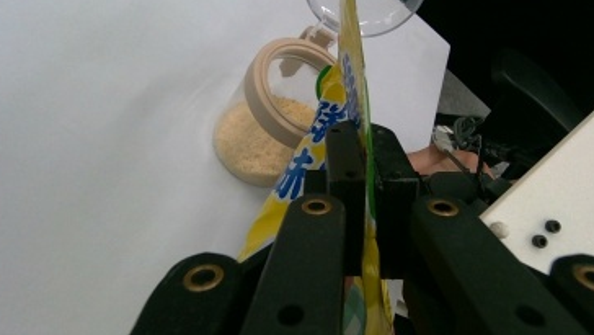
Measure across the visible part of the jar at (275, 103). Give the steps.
Physical size ≈ 11.5 cm
Endpoints: (235, 174), (312, 41)
Apparent size = sqrt((312 - 235)^2 + (174 - 41)^2) = 154 px
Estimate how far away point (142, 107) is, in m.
0.267
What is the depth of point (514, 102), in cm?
46.1
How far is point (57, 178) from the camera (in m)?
0.221
